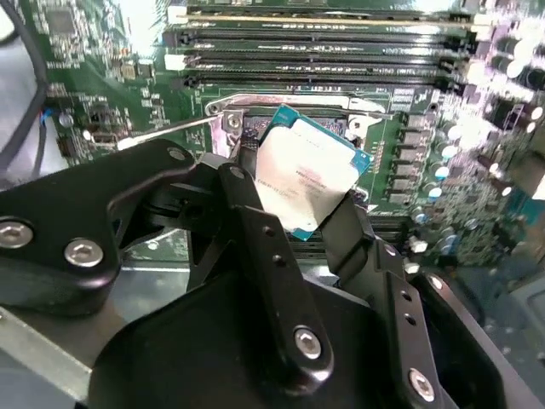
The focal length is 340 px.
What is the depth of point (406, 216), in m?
0.233
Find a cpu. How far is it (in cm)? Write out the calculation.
Position in the image: (306, 174)
Opposite edges: (257, 149), (340, 200)
Span in pixels = √((340 - 257)² + (200 - 149)²) = 97 px
Real span ≈ 4.3 cm
Depth = focal length × real span / span in pixels = 340 × 4.3 / 97 = 15.1 cm
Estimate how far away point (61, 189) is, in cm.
7.1
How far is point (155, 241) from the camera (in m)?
0.249
